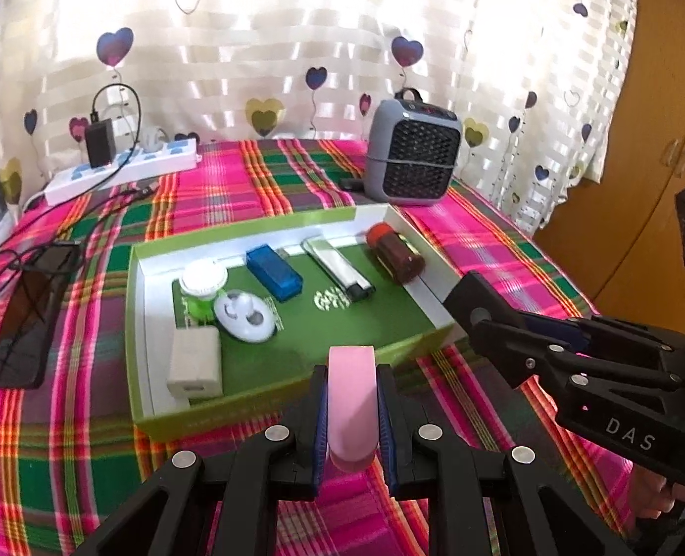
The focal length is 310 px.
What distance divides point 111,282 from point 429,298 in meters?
0.280

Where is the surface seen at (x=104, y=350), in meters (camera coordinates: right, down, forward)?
(-0.171, 0.049, 0.165)

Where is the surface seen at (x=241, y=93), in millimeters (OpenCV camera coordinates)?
(-167, -309, 420)

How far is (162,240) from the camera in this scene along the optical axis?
0.208 meters

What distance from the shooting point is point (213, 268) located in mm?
196

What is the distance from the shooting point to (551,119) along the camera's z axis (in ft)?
2.053

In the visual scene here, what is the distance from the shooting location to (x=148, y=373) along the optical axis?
6.34 inches

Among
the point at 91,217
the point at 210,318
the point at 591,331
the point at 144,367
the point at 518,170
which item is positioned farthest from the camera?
the point at 518,170

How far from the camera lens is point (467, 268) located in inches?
11.81

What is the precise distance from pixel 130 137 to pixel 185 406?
18.69 inches

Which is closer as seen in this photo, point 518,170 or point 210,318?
point 210,318

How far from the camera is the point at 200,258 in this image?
235mm

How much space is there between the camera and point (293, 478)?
2.41 inches

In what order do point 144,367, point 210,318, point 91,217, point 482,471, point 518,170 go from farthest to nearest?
point 518,170
point 91,217
point 210,318
point 144,367
point 482,471

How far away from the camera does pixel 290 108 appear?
18.63 inches

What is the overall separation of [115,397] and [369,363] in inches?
6.49

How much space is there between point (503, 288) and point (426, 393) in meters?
0.164

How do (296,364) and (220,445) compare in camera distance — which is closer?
(220,445)

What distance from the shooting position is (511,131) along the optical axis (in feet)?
1.964

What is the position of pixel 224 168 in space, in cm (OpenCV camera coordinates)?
(-16.6, -15.5, 38.9)

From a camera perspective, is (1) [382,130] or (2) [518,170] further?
(2) [518,170]

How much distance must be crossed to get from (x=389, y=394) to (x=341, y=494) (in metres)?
0.090

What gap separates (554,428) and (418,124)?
32.5cm
